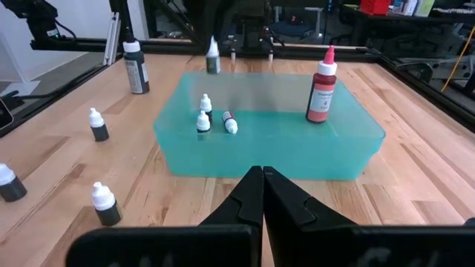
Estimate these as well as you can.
**Actual length of the tall pink-topped bottle, please. In m, please. Use a full sentence.**
The longest side of the tall pink-topped bottle is approximately 0.119 meters.

**how wide the tall pink-topped bottle is? In m, please. Use a full sentence.**
The tall pink-topped bottle has a width of 0.032 meters.

**At what distance from the camera does the tall pink-topped bottle appear? In m, please. Use a full sentence.**
The estimated depth of the tall pink-topped bottle from the camera is 0.365 meters.

